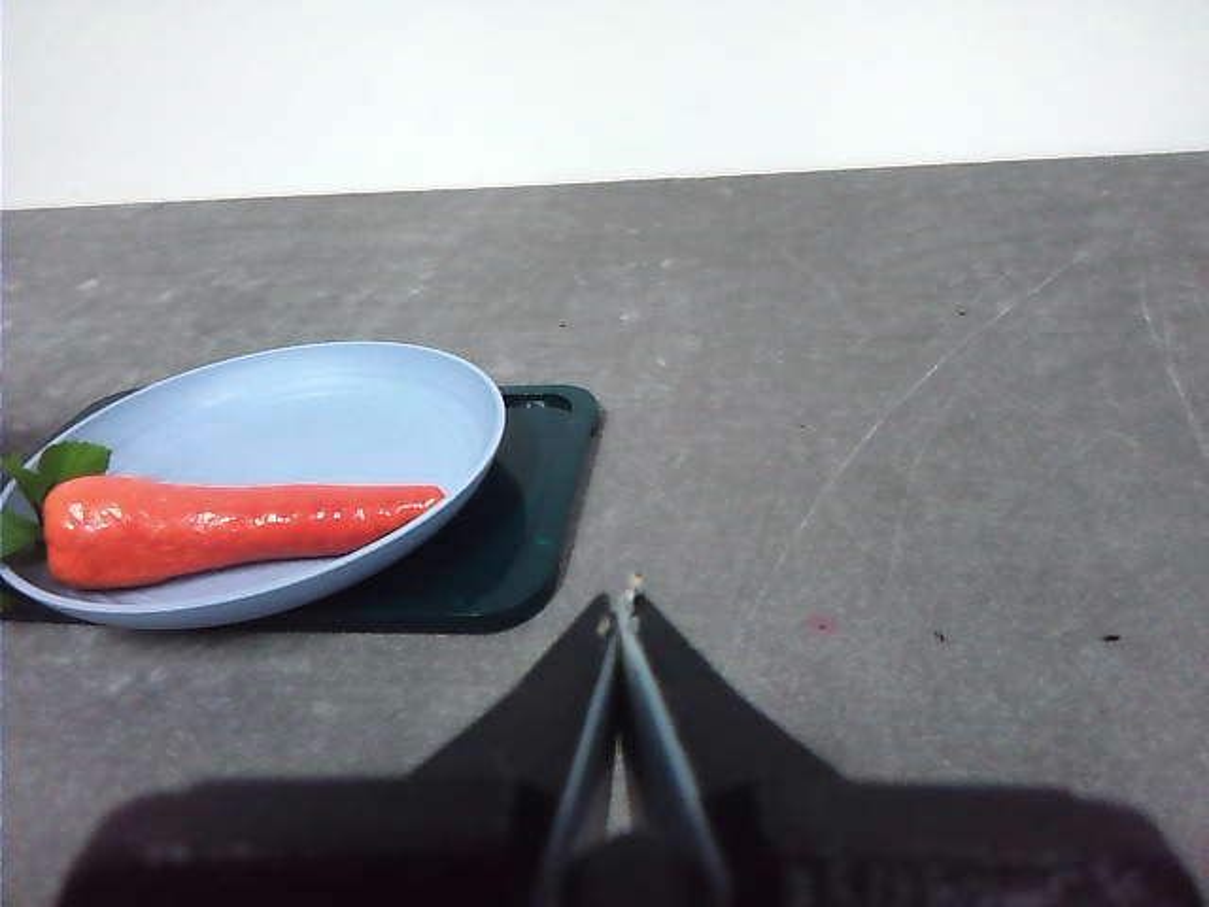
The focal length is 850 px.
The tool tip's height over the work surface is 12.1 cm.
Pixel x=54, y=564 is 3.4 cm above the work surface.
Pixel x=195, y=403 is 2.4 cm above the work surface.
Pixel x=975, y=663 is 0.0 cm above the work surface.
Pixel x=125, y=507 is 4.6 cm above the work surface.
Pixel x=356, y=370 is 2.6 cm above the work surface.
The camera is 21.3 cm above the work surface.
